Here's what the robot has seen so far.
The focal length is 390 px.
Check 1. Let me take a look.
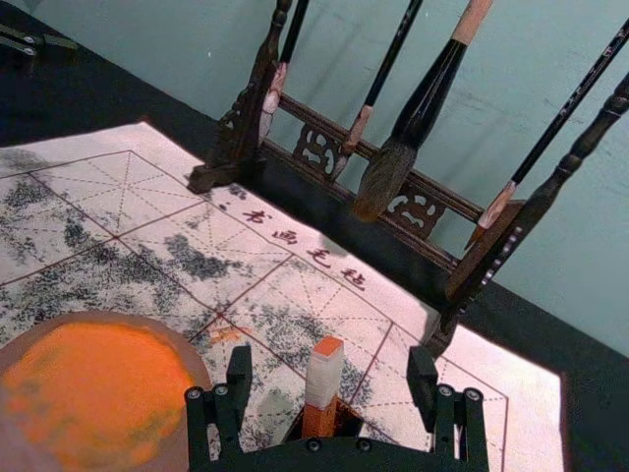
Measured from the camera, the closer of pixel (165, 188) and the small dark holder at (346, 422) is the small dark holder at (346, 422).
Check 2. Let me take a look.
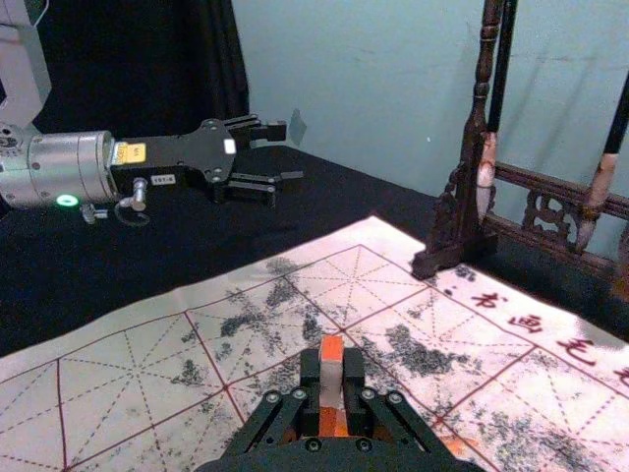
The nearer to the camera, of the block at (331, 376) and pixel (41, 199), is the block at (331, 376).
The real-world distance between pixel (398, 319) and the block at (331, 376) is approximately 180 millimeters.
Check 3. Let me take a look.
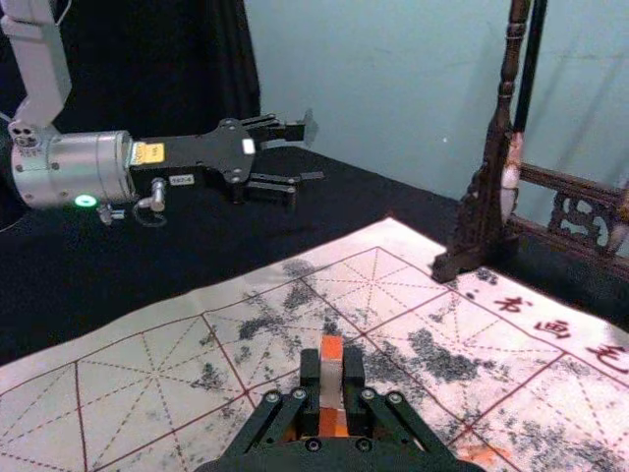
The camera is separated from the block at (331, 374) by 149 millimeters.
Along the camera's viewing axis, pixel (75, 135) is 292 millimeters out.
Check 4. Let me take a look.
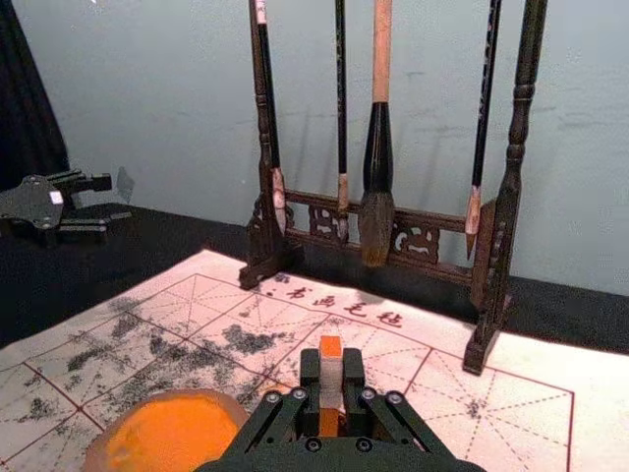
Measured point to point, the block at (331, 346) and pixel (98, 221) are 284 millimeters apart.
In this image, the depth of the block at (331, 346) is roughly 154 millimeters.
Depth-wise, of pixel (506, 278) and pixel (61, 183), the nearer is pixel (506, 278).
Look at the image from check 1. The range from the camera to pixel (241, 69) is 487 millimeters.
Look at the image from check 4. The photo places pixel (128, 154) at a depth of 763 millimeters.
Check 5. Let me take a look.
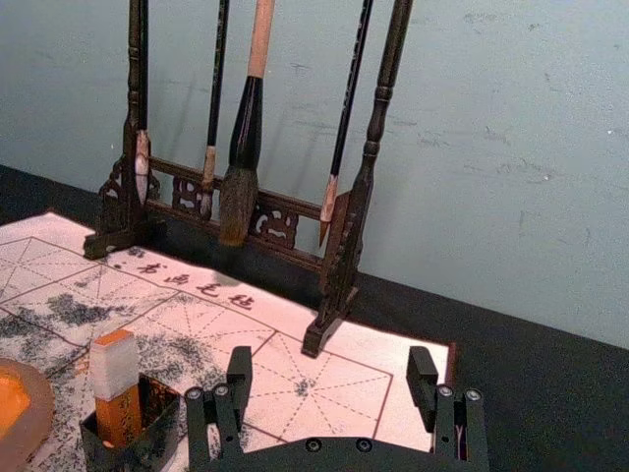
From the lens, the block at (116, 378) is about 177 millimeters away.
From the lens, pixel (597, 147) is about 364 millimeters away.
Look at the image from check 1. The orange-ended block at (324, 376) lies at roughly 165 millimeters from the camera.
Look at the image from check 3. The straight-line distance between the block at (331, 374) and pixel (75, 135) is 269 millimeters.
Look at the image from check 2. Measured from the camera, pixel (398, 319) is 318 millimeters away.
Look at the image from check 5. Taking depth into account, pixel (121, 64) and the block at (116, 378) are 488 millimeters apart.
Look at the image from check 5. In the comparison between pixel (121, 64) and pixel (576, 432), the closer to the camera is pixel (576, 432).
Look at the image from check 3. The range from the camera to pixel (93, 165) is 283 millimeters.
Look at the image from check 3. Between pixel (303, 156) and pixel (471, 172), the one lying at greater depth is pixel (303, 156).
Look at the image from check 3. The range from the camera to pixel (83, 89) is 746 millimeters.
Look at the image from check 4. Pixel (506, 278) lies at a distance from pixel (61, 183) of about 423 millimeters.
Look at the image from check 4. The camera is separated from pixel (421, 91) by 431 millimeters.
